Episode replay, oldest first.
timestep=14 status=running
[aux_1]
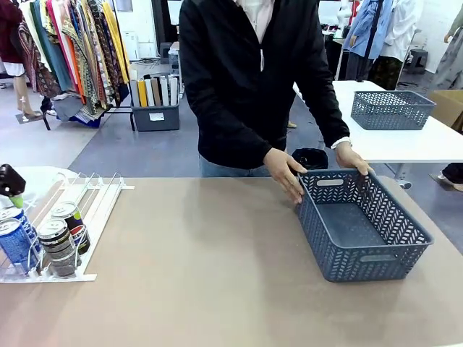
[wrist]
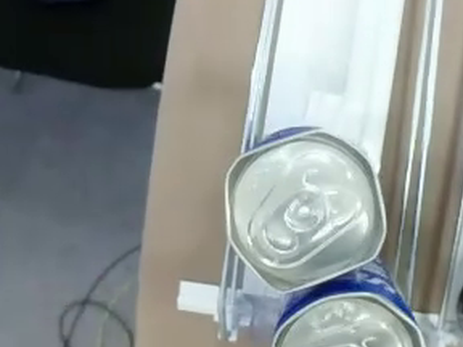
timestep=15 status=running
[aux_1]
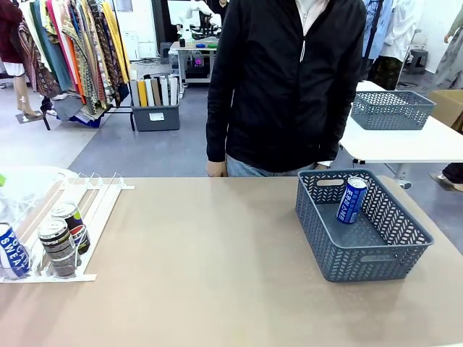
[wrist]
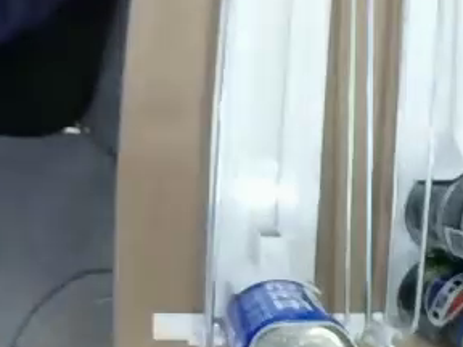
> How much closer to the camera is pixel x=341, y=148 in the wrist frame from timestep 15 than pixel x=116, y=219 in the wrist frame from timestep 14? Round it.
95cm
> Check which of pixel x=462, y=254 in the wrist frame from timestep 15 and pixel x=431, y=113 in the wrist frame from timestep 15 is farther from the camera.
pixel x=431, y=113 in the wrist frame from timestep 15
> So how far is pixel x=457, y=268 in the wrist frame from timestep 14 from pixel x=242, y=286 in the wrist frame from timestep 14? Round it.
12cm
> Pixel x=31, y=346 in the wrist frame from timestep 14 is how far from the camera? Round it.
136cm
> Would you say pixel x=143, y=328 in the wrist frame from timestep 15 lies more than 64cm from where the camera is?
no
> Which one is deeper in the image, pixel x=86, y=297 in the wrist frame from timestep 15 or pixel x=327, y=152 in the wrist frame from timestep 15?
pixel x=86, y=297 in the wrist frame from timestep 15
